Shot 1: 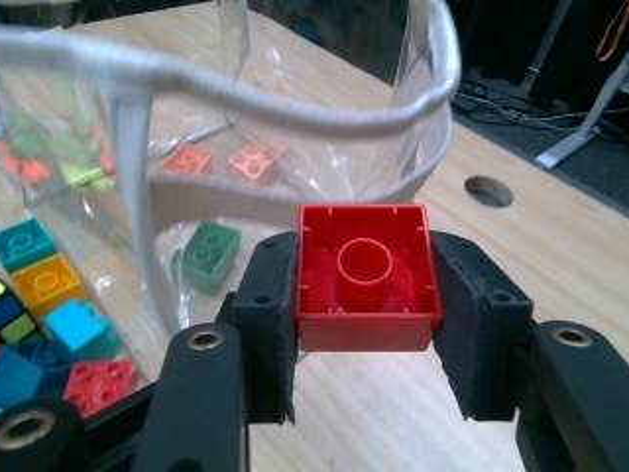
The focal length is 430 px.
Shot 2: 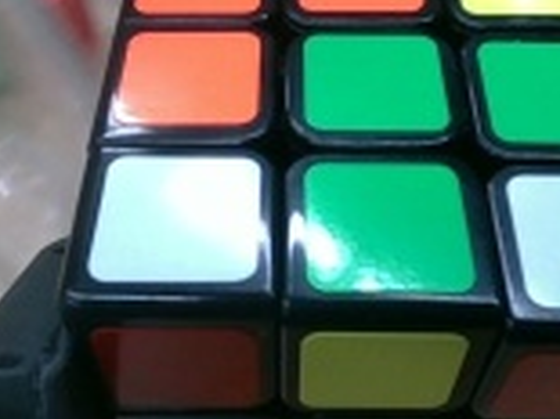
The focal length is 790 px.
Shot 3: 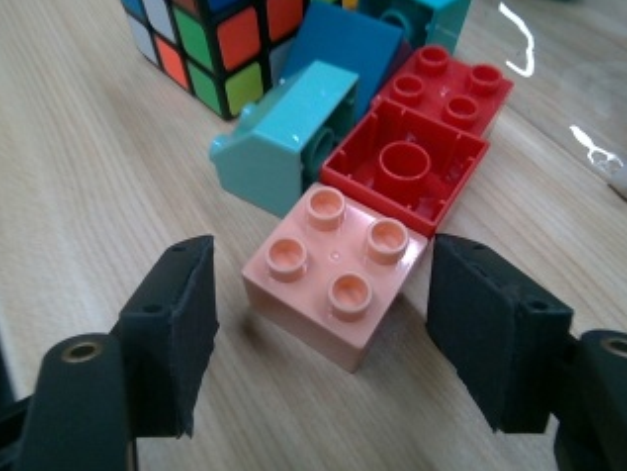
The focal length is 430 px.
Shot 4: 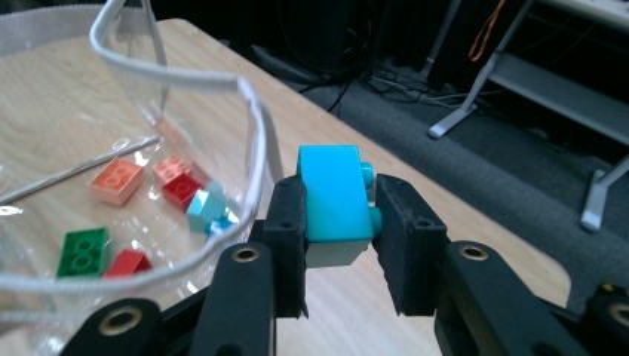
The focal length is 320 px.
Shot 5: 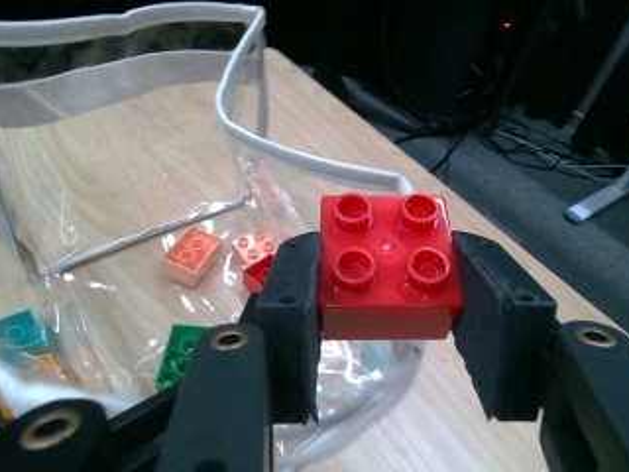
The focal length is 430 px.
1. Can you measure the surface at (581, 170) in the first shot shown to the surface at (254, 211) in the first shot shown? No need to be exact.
182 cm
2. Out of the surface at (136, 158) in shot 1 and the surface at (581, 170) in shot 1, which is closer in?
The surface at (136, 158) in shot 1
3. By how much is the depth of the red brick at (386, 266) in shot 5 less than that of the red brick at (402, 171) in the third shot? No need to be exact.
2 cm
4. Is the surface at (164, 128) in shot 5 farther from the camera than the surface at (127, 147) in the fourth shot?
Yes
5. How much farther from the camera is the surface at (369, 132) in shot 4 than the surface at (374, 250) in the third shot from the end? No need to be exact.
151 cm
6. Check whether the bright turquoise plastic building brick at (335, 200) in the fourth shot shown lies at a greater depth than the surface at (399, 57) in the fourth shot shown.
No
